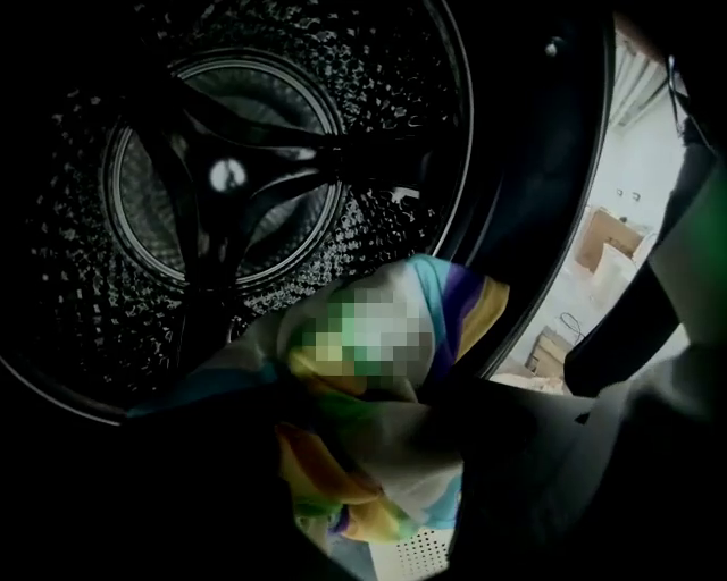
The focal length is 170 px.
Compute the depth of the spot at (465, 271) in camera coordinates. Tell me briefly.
4.6 in or so.
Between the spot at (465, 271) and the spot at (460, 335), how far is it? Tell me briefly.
Estimated: 1.8 in.
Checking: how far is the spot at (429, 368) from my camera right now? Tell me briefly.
Looks like 3.9 in.
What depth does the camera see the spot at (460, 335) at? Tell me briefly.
4.2 in from the camera.
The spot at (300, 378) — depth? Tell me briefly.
That's 3.6 in.
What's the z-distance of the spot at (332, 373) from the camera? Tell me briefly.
It's about 3.6 in away.
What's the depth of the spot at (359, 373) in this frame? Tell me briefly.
Around 3.7 in.
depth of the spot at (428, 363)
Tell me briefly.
It's about 3.9 in away.
